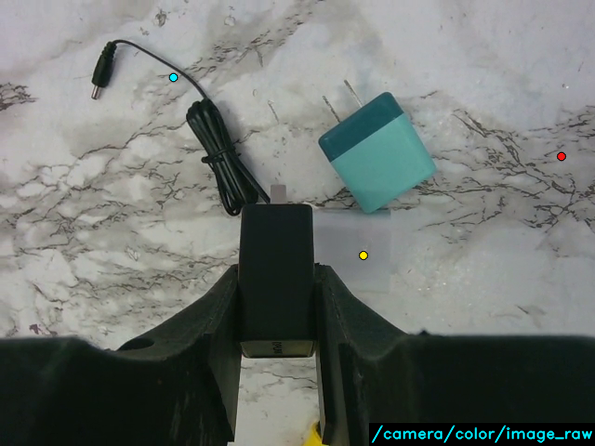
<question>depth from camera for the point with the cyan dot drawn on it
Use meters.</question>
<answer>0.209</answer>
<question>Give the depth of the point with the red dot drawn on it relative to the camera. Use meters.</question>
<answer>0.178</answer>
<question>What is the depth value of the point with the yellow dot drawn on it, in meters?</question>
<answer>0.187</answer>
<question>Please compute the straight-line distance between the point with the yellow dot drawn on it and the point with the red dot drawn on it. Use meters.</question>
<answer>0.110</answer>
